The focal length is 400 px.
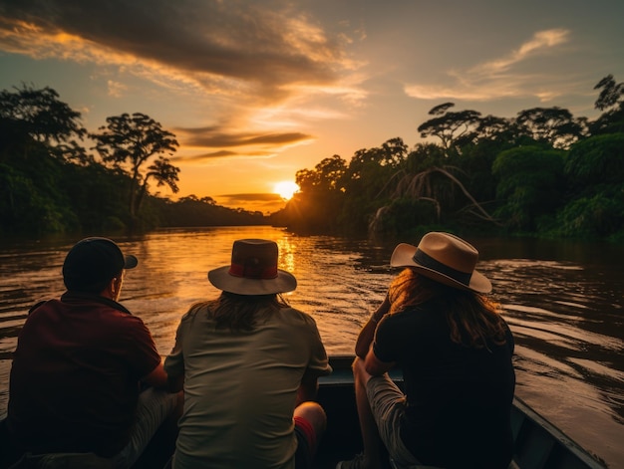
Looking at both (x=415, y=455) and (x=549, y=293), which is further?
(x=549, y=293)

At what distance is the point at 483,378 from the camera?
179cm

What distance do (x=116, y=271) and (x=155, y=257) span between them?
52.8ft

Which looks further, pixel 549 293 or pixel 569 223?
pixel 569 223

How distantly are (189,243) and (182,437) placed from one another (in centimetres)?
2604

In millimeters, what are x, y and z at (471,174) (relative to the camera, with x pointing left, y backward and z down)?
(-16407, -41281, -6133)

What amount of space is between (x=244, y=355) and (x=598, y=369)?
16.3 feet

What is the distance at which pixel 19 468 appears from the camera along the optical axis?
65.8 inches

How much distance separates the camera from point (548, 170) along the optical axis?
34.6 meters

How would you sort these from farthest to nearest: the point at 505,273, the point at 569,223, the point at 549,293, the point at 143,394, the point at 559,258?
the point at 569,223, the point at 559,258, the point at 505,273, the point at 549,293, the point at 143,394

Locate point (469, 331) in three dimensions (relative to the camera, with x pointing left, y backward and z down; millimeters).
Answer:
(-716, -1824, 438)

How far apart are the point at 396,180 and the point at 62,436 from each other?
46186mm

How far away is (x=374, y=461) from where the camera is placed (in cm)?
249

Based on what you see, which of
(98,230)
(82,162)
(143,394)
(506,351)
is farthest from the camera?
(82,162)

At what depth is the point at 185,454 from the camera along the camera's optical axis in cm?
167

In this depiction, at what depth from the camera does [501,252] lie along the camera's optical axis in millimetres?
18781

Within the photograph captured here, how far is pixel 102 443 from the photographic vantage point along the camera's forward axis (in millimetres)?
1871

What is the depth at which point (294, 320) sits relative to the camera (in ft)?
6.30

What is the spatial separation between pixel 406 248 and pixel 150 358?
1593 mm

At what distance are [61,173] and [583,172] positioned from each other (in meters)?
52.0

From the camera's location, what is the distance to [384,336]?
2008mm

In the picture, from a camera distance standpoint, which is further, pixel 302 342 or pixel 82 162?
pixel 82 162

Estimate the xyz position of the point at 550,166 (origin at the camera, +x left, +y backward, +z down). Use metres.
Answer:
(-20.66, -34.84, -5.87)
